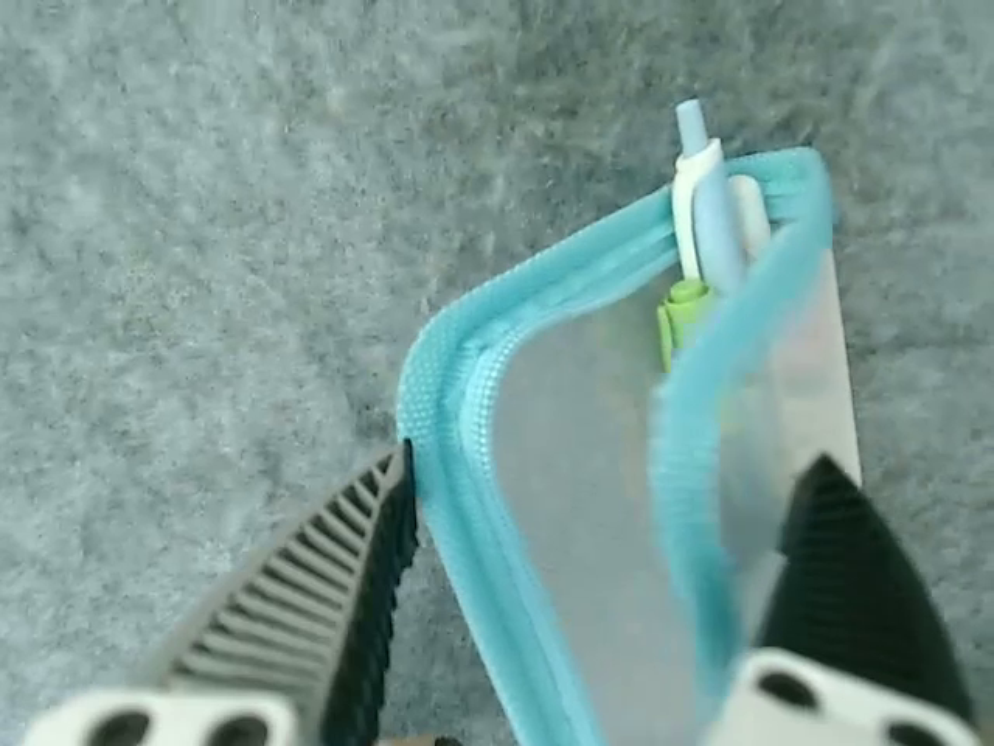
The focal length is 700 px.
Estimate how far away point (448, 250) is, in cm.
18.1
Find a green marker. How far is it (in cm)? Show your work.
Position in the image: (685, 306)
Edges: (661, 345), (699, 280)
Apparent size = sqrt((699 - 661)^2 + (345 - 280)^2) = 75 px
Physical size: about 1.6 cm
Depth = focal length * physical size / apparent size = 700 * 1.6 / 75 = 14.9 cm
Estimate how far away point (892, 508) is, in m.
0.212
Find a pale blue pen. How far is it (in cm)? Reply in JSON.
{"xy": [716, 233], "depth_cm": 14.9}
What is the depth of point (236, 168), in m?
0.173
